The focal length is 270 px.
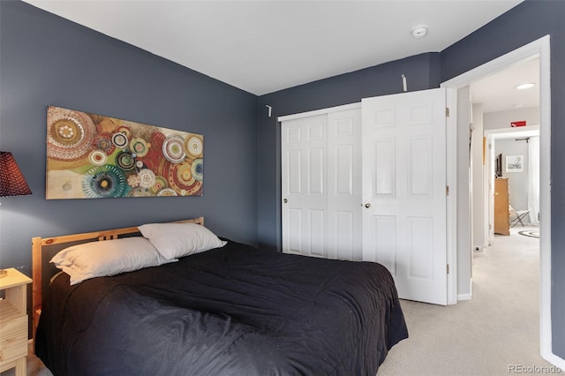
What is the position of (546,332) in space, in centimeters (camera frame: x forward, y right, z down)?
(185, 178, 97)

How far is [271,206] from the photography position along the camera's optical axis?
13.0 feet

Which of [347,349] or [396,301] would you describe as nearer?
[347,349]

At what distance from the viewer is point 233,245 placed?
2.67 m

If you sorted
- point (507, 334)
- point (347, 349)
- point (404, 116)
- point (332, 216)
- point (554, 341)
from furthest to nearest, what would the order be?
1. point (332, 216)
2. point (404, 116)
3. point (507, 334)
4. point (554, 341)
5. point (347, 349)

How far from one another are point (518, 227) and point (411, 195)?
21.7 ft

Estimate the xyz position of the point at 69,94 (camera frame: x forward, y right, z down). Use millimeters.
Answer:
(2150, -1676, -739)

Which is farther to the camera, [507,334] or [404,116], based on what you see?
[404,116]

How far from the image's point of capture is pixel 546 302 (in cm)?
184

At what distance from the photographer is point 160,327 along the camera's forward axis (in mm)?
1214

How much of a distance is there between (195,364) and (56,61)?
2.39 meters

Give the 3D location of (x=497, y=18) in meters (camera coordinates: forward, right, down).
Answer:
(2.18, 1.71, -1.35)

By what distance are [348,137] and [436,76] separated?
107 centimetres

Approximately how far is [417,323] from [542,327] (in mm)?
814

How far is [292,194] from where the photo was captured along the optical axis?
12.5 ft

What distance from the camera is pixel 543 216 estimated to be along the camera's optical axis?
73.0 inches

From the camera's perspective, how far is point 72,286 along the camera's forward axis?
170 centimetres

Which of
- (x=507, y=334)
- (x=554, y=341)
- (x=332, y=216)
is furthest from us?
(x=332, y=216)

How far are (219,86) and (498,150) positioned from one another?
8.07m

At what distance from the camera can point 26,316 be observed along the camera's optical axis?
5.19ft

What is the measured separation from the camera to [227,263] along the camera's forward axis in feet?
7.14

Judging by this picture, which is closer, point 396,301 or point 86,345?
point 86,345

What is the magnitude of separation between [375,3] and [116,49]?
2.20m
